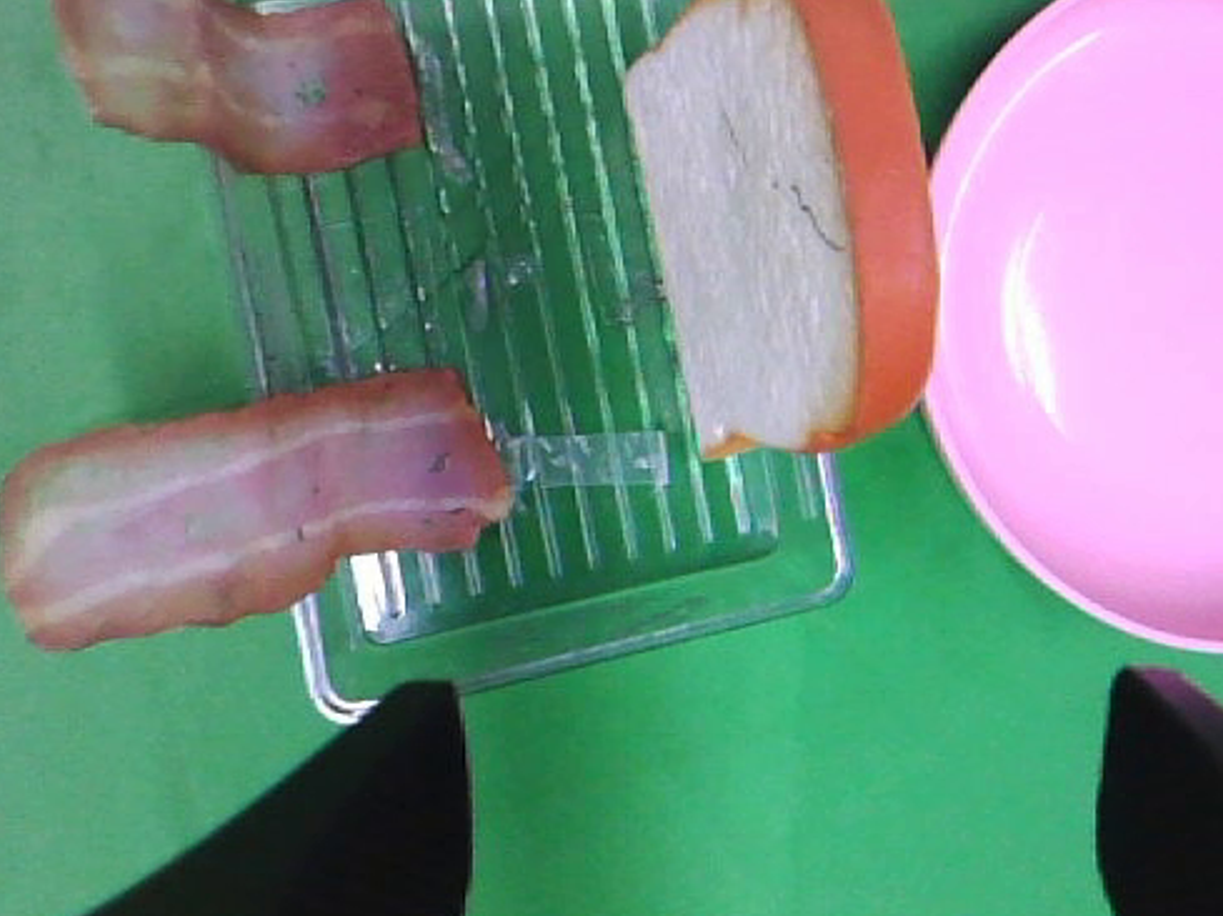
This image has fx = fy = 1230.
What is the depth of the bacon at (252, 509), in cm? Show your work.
Real size ≈ 4.4 cm
Endpoints: (234, 412), (271, 608)
Size in pixels = √((271 − 234)² + (608 − 412)²) = 199 px
Distance from the camera = focal length × real size / size in pixels = 1230 × 4.4 / 199 = 27.2 cm
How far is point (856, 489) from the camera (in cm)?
36.8
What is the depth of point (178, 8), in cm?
26.6
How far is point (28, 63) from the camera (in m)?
0.311
